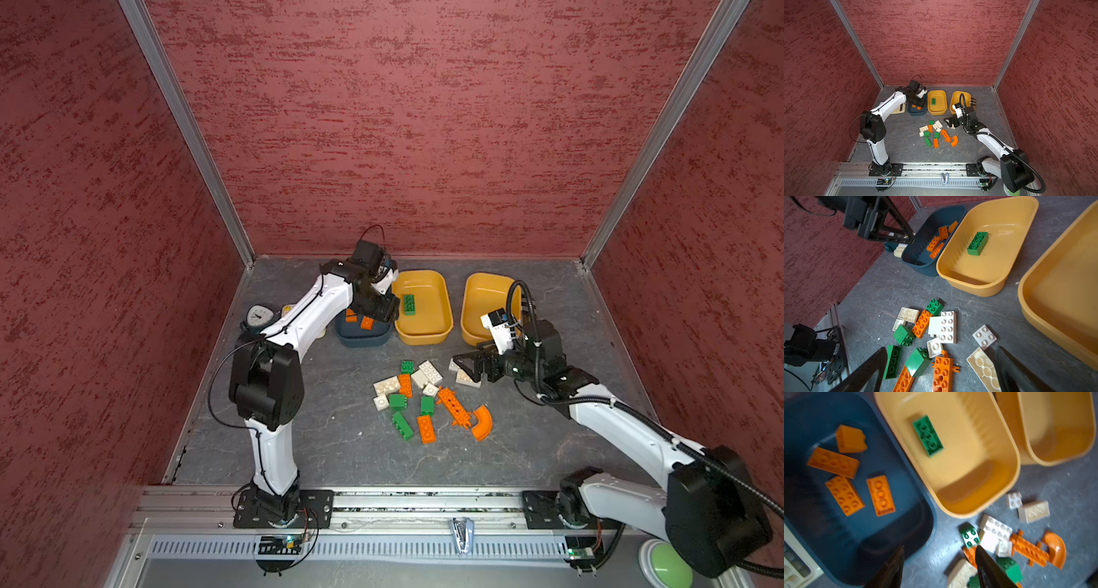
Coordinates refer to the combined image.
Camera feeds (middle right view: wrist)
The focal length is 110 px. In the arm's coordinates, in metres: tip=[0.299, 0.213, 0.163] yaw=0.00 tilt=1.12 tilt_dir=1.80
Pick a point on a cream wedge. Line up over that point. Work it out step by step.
Cream wedge: pixel (983, 367)
Spot straight below the gripper: (971, 364)
Error right in the picture ≈ 0.017 m
Error up in the picture ≈ -0.004 m
Picture right, in the arm's axes = (cos(yaw), sin(yaw)) = (cos(0.00), sin(0.00)) = (1.000, 0.000)
Picture up, in the arm's axes = (-sin(yaw), cos(yaw)) = (0.000, 1.000)
Move = error right · picture right + error up · picture up = 0.017 · (1.000, 0.000) + (-0.004) · (0.000, 1.000) = (0.017, -0.004) m
Goal = tip + move = (0.299, 0.213) + (0.017, -0.004) = (0.316, 0.209) m
Length of the move = √(0.017² + (-0.004)²) = 0.017 m
Lined up before moving (within 0.02 m)? 0.017 < 0.02, so yes
